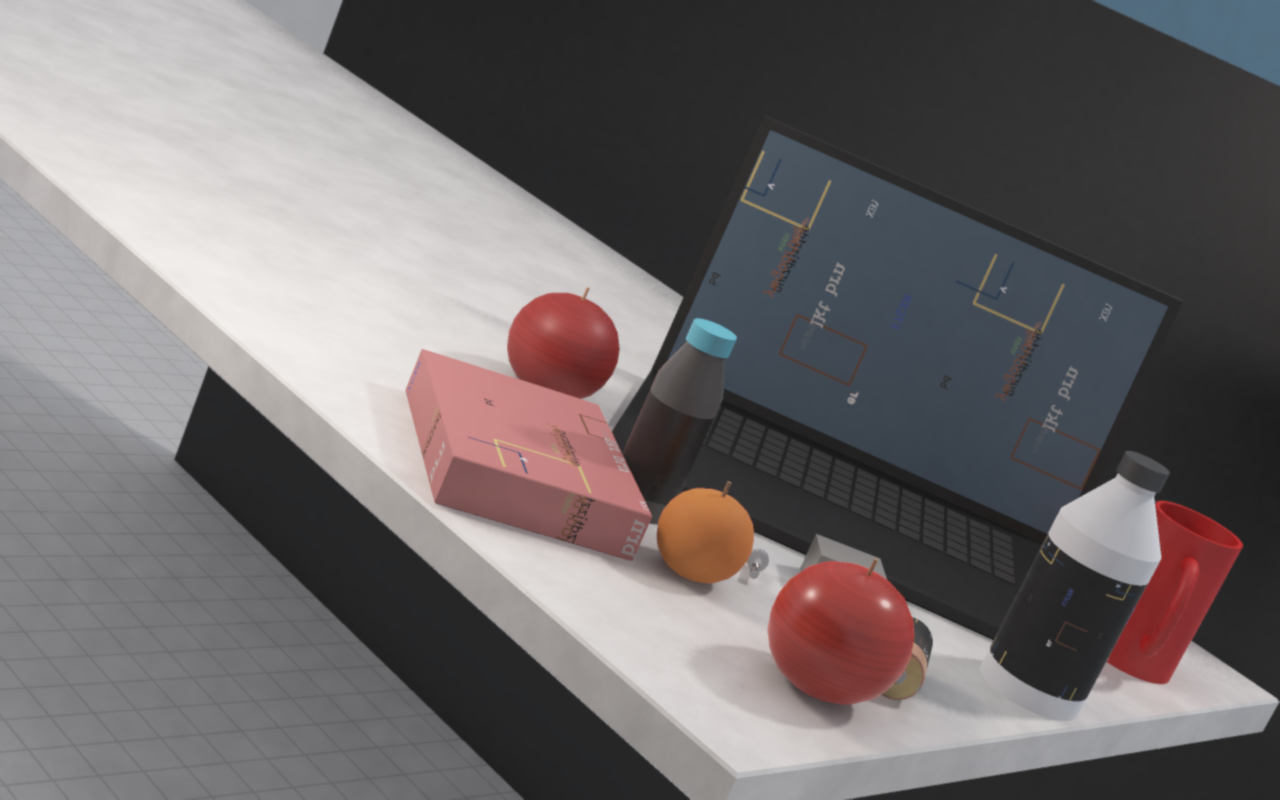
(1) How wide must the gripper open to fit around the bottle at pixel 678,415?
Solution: The bottle at pixel 678,415: about 0.04m.
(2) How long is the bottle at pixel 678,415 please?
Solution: close to 0.12m
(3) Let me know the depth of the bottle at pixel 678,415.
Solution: It's 1.31m away.
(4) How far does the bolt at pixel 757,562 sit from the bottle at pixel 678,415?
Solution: I'd say 0.11m.
